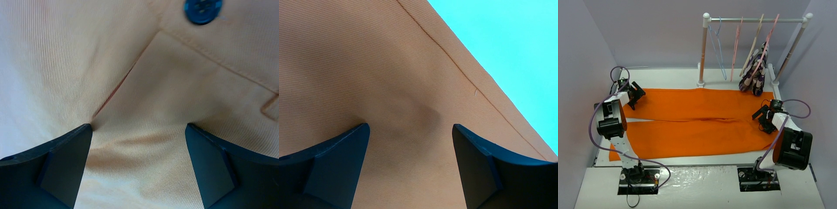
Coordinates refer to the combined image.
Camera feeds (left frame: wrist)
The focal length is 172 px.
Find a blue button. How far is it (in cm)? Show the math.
Pixel: (201, 9)
Edges: (185, 12), (219, 12)
Size in pixels = 219 - 185 = 34 px
Physical size ~ 2.0 cm
Depth = focal length * physical size / size in pixels = 172 * 2.0 / 34 = 10.1 cm
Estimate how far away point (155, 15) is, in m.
0.110
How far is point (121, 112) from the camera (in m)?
0.142
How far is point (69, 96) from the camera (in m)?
0.151
